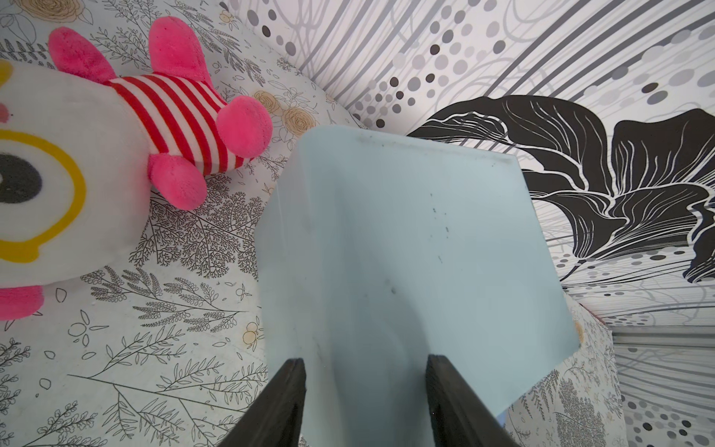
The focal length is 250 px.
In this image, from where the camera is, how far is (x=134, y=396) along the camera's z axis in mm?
171

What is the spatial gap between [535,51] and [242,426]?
0.339 metres

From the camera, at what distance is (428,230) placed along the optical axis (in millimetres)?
122

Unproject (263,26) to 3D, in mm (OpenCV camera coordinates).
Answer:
(-116, -220, 298)

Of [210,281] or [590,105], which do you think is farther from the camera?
[590,105]

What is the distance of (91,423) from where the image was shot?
159 mm

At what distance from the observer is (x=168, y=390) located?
7.12 inches

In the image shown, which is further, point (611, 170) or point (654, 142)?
point (611, 170)

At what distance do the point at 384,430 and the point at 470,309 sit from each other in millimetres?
63

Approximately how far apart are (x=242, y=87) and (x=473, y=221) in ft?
0.890

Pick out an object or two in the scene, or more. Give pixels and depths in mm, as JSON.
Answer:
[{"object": "pink-and-white plush", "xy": [77, 154], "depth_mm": 133}]

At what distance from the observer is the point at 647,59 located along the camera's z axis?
226mm

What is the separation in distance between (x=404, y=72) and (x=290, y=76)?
0.457 feet

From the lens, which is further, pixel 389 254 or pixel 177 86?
pixel 177 86

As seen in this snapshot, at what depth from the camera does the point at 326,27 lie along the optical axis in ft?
0.918

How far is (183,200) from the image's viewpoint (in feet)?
0.536

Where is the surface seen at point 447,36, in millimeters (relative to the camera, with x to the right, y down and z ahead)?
(87, -179, 256)

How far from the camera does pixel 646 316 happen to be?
534 mm
